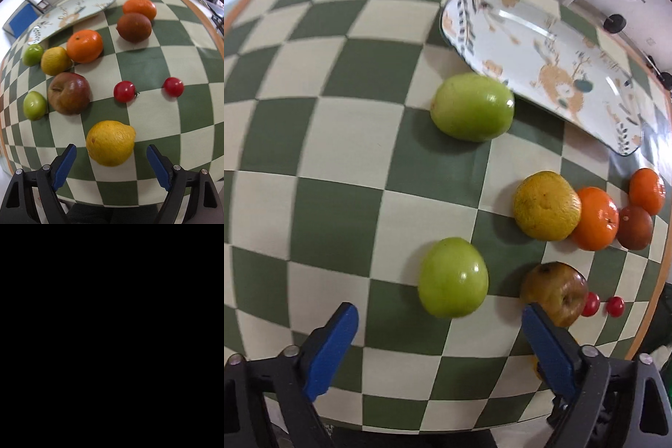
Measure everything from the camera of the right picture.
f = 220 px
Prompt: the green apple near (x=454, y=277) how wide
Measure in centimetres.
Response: ~5.0 centimetres

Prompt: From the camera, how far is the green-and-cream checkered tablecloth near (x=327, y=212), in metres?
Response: ~0.168 metres

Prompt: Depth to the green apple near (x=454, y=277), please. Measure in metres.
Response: ~0.152 metres

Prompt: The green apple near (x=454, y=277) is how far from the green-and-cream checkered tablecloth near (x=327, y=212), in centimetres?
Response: ~11.4 centimetres

